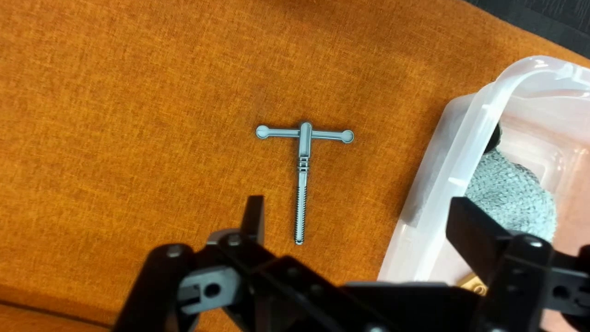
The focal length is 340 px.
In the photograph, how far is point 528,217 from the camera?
37.8 cm

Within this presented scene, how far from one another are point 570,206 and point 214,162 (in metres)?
0.46

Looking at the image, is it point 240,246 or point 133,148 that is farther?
point 133,148

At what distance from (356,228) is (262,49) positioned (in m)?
0.24

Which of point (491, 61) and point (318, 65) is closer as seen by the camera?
point (318, 65)

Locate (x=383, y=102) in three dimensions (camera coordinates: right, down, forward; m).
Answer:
(0.105, -0.077, 0.402)

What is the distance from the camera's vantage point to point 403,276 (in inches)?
13.00

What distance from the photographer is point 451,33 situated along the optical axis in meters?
0.41

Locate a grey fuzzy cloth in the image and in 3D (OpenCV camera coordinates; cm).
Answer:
(511, 193), at (24.0, 2.9, 37.5)

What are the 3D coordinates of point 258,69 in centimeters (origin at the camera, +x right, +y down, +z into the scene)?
(-4.2, -11.0, 38.1)

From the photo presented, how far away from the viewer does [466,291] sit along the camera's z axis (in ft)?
0.30

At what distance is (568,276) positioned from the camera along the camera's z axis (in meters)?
0.11

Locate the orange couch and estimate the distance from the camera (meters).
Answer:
(138, 139), 0.387 meters

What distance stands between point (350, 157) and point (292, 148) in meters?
0.07

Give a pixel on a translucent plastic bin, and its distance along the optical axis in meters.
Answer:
(454, 171), 0.289 meters

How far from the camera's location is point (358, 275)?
1.449ft

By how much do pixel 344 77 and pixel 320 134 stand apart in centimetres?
7.3

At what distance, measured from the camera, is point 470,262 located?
14.1cm

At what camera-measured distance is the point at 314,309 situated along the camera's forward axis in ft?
0.26

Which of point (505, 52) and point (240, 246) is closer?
point (240, 246)
